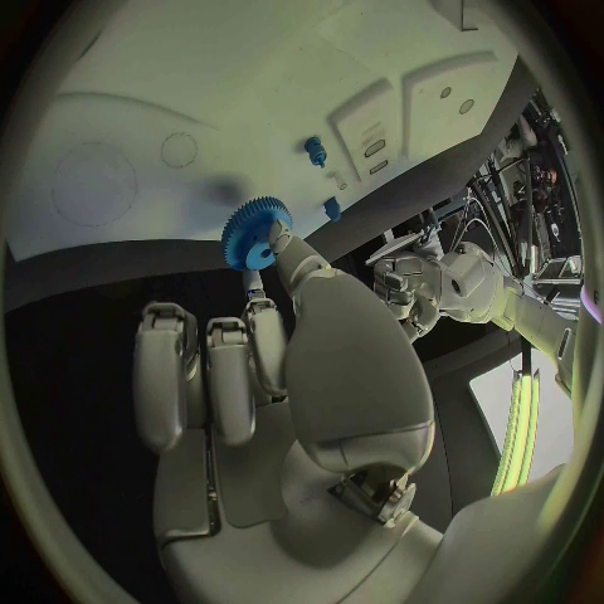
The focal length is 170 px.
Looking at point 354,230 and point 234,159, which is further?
point 354,230

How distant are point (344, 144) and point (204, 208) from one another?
0.452ft

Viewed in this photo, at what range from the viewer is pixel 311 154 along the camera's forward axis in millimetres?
117

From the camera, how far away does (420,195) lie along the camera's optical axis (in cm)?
32.0

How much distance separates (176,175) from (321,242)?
1.148 ft

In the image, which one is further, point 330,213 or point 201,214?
point 330,213

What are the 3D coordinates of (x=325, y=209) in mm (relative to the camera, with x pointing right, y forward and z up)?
(44, 244, 114)

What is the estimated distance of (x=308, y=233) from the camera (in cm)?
31.1

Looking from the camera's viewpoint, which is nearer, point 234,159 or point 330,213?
point 234,159

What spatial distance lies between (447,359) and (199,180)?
3435 mm

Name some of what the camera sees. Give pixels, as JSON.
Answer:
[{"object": "gear", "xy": [257, 232]}, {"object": "board", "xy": [190, 102]}]

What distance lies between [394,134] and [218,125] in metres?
0.156

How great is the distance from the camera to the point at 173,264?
193 millimetres

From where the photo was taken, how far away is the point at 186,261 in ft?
0.674

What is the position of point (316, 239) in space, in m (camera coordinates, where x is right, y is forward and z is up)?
(0.044, 0.369, 0.112)

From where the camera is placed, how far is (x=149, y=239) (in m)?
0.123

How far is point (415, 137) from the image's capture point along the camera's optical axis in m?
0.123

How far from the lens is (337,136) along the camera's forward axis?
4.65 inches
